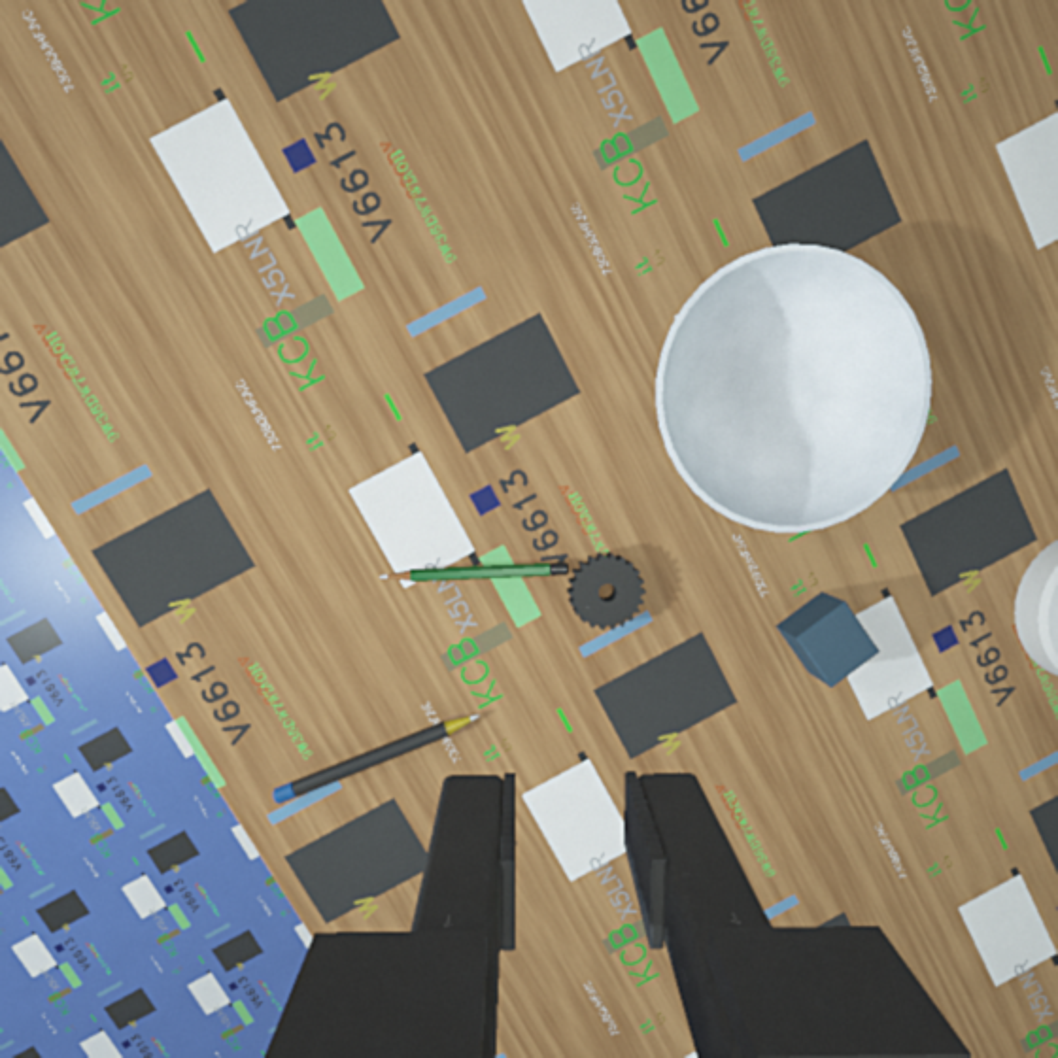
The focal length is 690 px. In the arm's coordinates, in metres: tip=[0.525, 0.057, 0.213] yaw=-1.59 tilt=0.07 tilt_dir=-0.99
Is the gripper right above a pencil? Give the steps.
Pencil: at (480, 571)
Going straight down, the gripper lands at: (513, 584)
Error right in the image: about -0.018 m
Error up in the image: about 0.010 m
Image right, in the arm's axes = (cos(yaw), sin(yaw)) = (cos(-1.59), sin(-1.59)) = (-0.019, -1.000)
Image up, in the arm's axes = (-sin(yaw), cos(yaw)) = (1.000, -0.019)
Move = error right * image right + error up * image up = -0.018 * (-0.019, -1.000) + 0.010 * (1.000, -0.019) = (0.010, 0.018) m
Target = tip + move = (0.525, 0.057) + (0.010, 0.018) = (0.535, 0.075) m
Length of the move = sqrt(0.010^2 + 0.018^2) = 0.021 m
Lined up (within 0.02 m)? 0.021 >= 0.02, so no
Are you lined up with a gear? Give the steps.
Gear: at (609, 605)
Going straight down, the gripper lands at: (513, 584)
Error right in the image: about 0.051 m
Error up in the image: about -0.009 m
Image right, in the arm's axes = (cos(yaw), sin(yaw)) = (cos(-1.59), sin(-1.59)) = (-0.019, -1.000)
Image up, in the arm's axes = (-sin(yaw), cos(yaw)) = (1.000, -0.019)
Move = error right * image right + error up * image up = 0.051 * (-0.019, -1.000) + (-0.009) * (1.000, -0.019) = (-0.010, -0.051) m
Target = tip + move = (0.525, 0.057) + (-0.010, -0.051) = (0.515, 0.006) m
Length of the move = sqrt((-0.010)^2 + (-0.051)^2) = 0.052 m
Lined up (within 0.02 m)? 0.052 >= 0.02, so no
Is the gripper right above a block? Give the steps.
Block: at (828, 639)
Going straight down, the gripper lands at: (513, 584)
Error right in the image: about 0.167 m
Error up in the image: about -0.026 m
Image right, in the arm's axes = (cos(yaw), sin(yaw)) = (cos(-1.59), sin(-1.59)) = (-0.019, -1.000)
Image up, in the arm's axes = (-sin(yaw), cos(yaw)) = (1.000, -0.019)
Move = error right * image right + error up * image up = 0.167 * (-0.019, -1.000) + (-0.026) * (1.000, -0.019) = (-0.029, -0.167) m
Target = tip + move = (0.525, 0.057) + (-0.029, -0.167) = (0.496, -0.110) m
Length of the move = sqrt((-0.029)^2 + (-0.167)^2) = 0.169 m
Lined up (within 0.02 m)? 0.169 >= 0.02, so no
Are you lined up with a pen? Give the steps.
Pen: at (369, 760)
Going straight down, the gripper lands at: (513, 584)
Error right in the image: about -0.079 m
Error up in the image: about -0.095 m
Image right, in the arm's axes = (cos(yaw), sin(yaw)) = (cos(-1.59), sin(-1.59)) = (-0.019, -1.000)
Image up, in the arm's axes = (-sin(yaw), cos(yaw)) = (1.000, -0.019)
Move = error right * image right + error up * image up = -0.079 * (-0.019, -1.000) + (-0.095) * (1.000, -0.019) = (-0.093, 0.081) m
Target = tip + move = (0.525, 0.057) + (-0.093, 0.081) = (0.432, 0.138) m
Length of the move = sqrt((-0.093)^2 + 0.081^2) = 0.123 m
Lined up (within 0.02 m)? 0.123 >= 0.02, so no
